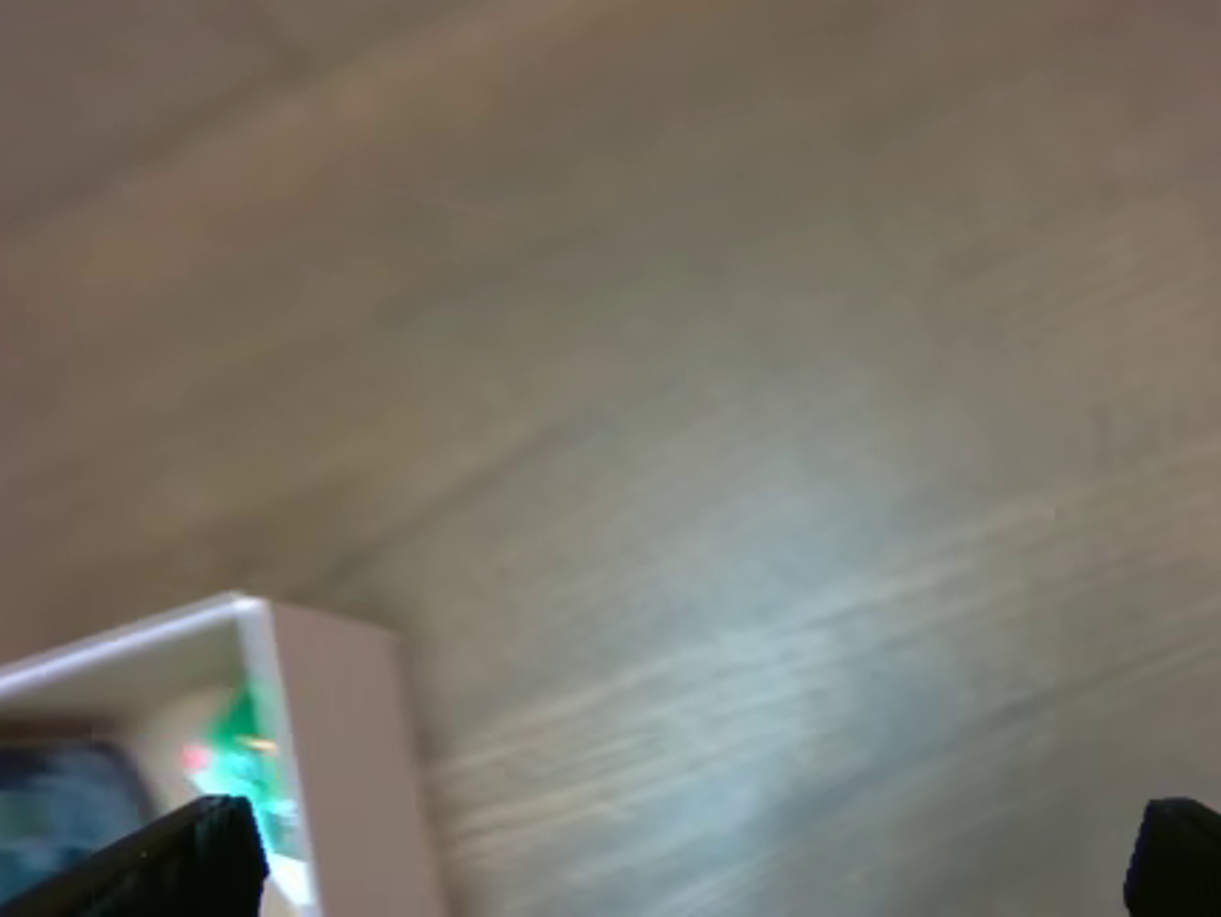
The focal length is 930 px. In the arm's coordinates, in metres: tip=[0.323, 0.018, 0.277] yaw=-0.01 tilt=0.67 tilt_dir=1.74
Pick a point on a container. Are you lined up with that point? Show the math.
Container: at (356, 775)
Going straight down, the gripper lands at: (785, 763)
Error right in the picture ≈ -0.157 m
Error up in the picture ≈ -0.005 m
Picture right, in the arm's axes = (cos(yaw), sin(yaw)) = (cos(-0.01), sin(-0.01)) = (1.000, -0.010)
Picture up, in the arm's axes = (-sin(yaw), cos(yaw)) = (0.010, 1.000)
Move = error right · picture right + error up · picture up = -0.157 · (1.000, -0.010) + (-0.005) · (0.010, 1.000) = (-0.157, -0.003) m
Goal = tip + move = (0.323, 0.018) + (-0.157, -0.003) = (0.166, 0.015) m
Distance to move = √((-0.157)² + (-0.003)²) = 0.157 m
Lined up (within 0.02 m)? 0.157 ≥ 0.02, so no
